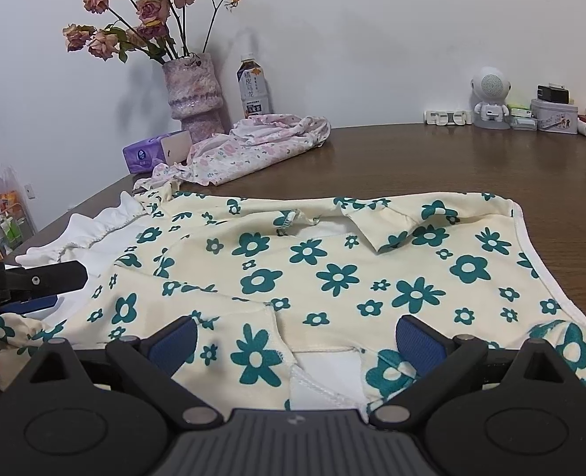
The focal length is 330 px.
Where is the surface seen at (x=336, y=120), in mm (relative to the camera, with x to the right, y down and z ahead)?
(101, -275, 734)

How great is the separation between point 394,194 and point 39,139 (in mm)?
1527

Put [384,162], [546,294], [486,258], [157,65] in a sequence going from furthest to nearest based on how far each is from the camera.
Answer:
[157,65], [384,162], [486,258], [546,294]

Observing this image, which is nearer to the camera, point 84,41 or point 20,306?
point 20,306

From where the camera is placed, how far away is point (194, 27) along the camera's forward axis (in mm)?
709

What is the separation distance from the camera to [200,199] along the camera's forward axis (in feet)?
1.209

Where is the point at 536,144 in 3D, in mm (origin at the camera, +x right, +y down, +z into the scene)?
(413, -159, 433)

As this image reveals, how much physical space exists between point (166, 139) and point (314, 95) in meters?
0.350

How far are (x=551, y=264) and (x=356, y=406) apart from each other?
0.576 feet

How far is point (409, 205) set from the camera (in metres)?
0.241

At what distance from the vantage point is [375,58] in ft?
2.080

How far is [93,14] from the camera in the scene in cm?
75.3

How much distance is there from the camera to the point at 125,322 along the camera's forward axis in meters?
0.203

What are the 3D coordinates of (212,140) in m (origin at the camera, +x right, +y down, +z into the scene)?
(-0.156, -0.187, 0.604)

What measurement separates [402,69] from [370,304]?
62.7 centimetres

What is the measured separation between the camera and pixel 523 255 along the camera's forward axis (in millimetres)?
197

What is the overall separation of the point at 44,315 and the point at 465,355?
0.320m

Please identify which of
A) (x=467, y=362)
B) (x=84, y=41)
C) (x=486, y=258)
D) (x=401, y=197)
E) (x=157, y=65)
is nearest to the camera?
(x=467, y=362)

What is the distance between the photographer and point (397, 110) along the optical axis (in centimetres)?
67.7

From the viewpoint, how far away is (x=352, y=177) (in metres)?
0.406

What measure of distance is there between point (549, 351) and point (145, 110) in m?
1.054

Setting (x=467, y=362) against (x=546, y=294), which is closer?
(x=467, y=362)

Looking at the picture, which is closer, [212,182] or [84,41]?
[212,182]
